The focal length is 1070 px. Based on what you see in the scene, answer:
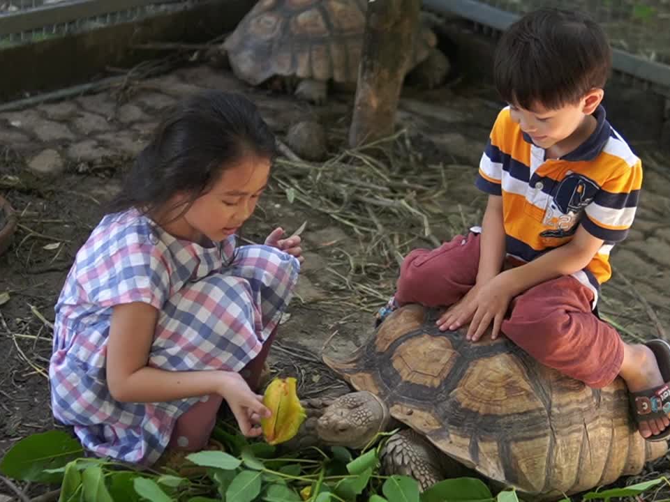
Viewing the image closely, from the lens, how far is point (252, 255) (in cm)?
304

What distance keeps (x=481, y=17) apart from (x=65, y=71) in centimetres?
246

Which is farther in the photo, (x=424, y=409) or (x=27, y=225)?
(x=27, y=225)

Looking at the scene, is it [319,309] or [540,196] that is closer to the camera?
[540,196]

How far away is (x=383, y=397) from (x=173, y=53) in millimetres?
3786

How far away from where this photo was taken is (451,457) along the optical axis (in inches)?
113

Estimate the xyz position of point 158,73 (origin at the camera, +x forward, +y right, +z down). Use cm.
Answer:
(610, -101, -102)

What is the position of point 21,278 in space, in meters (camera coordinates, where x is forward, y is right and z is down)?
(3.96, -1.17, 0.10)

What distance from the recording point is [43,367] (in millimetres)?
3427

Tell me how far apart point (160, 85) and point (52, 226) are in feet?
5.61

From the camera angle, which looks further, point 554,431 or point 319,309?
point 319,309

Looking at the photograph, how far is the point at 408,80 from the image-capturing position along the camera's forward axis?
256 inches

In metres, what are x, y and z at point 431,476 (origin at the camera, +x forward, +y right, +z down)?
(2.87, 0.26, 0.61)

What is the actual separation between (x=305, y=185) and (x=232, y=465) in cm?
248

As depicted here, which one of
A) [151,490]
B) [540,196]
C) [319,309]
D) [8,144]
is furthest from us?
[8,144]

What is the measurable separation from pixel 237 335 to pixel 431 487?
64cm

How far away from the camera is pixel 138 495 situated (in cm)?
267

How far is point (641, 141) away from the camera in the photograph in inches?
231

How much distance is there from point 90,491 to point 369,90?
118 inches

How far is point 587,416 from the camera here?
297 centimetres

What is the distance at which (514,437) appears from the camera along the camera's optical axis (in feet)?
9.41

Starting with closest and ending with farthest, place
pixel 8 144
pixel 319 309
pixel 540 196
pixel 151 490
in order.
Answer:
pixel 151 490 < pixel 540 196 < pixel 319 309 < pixel 8 144

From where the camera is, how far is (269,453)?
2.92m
